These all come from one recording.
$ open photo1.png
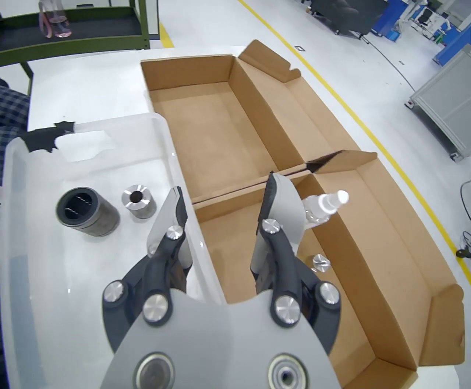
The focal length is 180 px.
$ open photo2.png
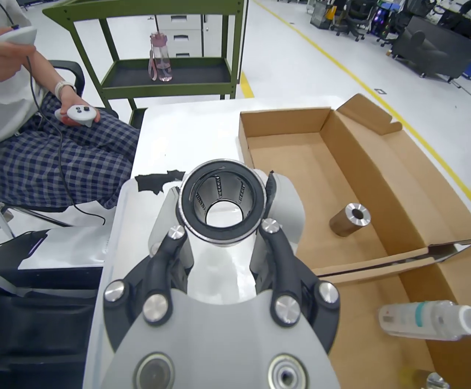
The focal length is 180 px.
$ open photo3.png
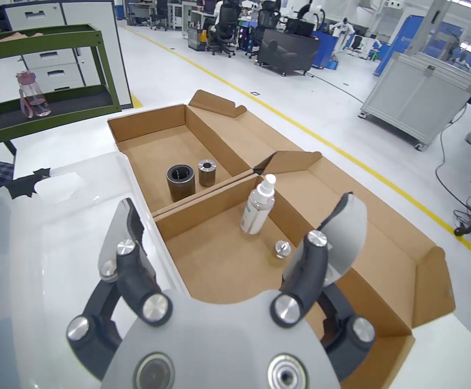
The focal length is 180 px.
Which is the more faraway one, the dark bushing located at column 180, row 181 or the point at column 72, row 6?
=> the point at column 72, row 6
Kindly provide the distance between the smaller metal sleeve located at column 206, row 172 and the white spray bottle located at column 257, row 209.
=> 14.9 centimeters
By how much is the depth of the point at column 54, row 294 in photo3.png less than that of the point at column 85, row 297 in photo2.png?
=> 28.4 centimeters
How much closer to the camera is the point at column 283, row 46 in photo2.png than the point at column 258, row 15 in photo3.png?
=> 97.2 centimeters
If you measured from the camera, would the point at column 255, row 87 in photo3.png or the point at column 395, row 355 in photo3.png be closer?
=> the point at column 395, row 355 in photo3.png
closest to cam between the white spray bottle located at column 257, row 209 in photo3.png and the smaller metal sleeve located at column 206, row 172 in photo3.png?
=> the white spray bottle
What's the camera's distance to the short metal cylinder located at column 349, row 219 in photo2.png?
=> 25.4 centimeters
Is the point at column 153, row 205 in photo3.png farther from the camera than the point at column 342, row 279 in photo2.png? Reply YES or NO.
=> YES
